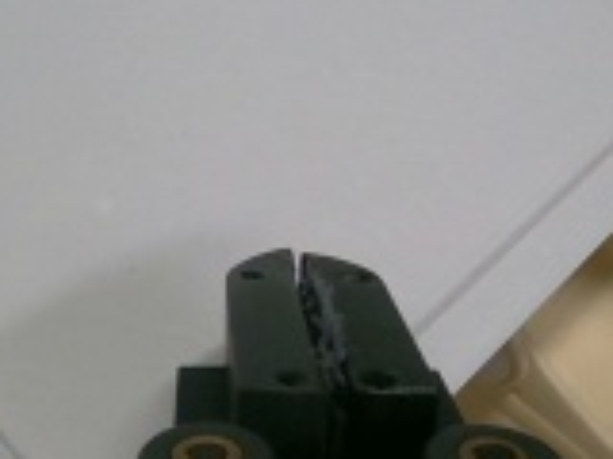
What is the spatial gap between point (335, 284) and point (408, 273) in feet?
0.096

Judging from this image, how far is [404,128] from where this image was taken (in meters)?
0.138

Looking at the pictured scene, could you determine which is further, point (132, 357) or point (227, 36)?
point (227, 36)

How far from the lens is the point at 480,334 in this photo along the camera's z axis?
4.29 inches

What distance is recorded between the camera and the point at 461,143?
5.52 inches

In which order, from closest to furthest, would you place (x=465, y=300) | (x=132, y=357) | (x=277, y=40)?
(x=132, y=357)
(x=465, y=300)
(x=277, y=40)

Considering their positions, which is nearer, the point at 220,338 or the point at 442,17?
the point at 220,338

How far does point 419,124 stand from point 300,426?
7.4 centimetres

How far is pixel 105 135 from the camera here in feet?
0.396

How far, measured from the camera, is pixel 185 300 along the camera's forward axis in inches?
4.02

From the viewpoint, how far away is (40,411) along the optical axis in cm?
8.9

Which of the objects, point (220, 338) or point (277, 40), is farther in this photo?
point (277, 40)

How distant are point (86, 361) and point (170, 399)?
0.036 ft

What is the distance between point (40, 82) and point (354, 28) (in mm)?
53

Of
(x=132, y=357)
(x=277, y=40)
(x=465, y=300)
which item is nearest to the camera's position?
(x=132, y=357)

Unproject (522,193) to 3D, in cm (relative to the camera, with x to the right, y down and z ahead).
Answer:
(3.4, -0.5, 14.0)

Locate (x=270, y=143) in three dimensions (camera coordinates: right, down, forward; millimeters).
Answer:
(-6, -13, 129)

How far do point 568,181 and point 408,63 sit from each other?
0.033 m

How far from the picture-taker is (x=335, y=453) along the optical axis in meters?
0.080

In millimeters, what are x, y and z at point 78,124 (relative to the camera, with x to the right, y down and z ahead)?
(-33, -15, 120)

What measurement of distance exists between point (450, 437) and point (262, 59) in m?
0.078

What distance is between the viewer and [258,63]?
0.442ft

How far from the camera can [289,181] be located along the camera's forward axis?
12.7 cm
